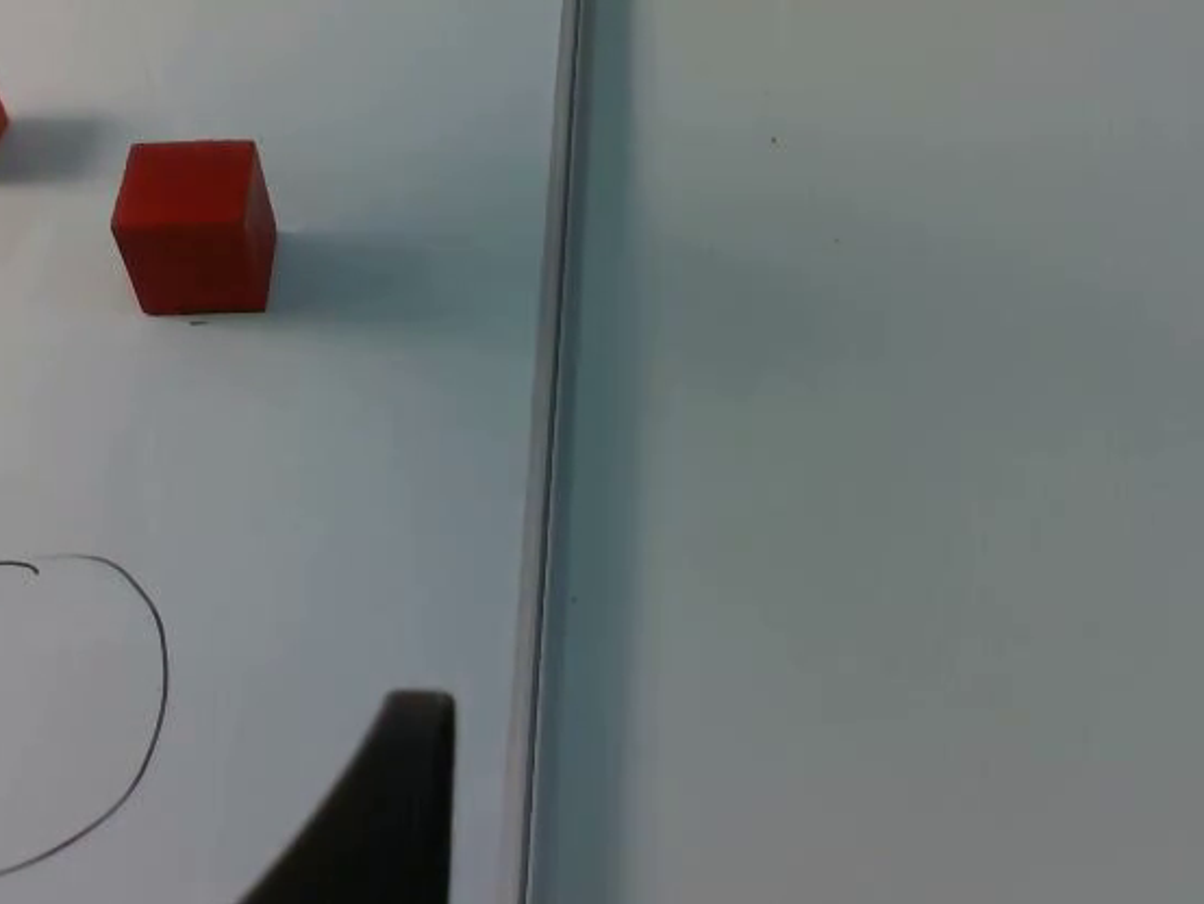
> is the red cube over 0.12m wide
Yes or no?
no
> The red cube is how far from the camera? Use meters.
0.503
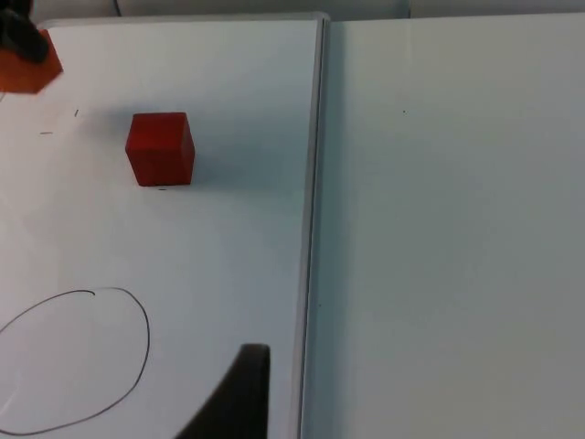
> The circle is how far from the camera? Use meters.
0.427
